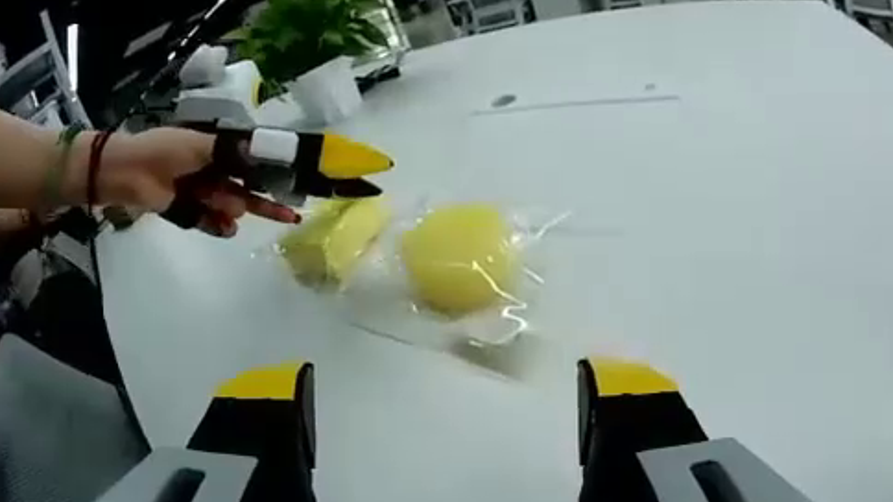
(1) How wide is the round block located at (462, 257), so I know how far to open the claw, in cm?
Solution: 7.6 centimetres
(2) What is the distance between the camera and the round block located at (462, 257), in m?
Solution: 0.246 metres
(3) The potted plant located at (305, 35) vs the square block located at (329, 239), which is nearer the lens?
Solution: The square block
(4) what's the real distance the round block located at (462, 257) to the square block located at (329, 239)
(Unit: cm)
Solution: 14.4 centimetres
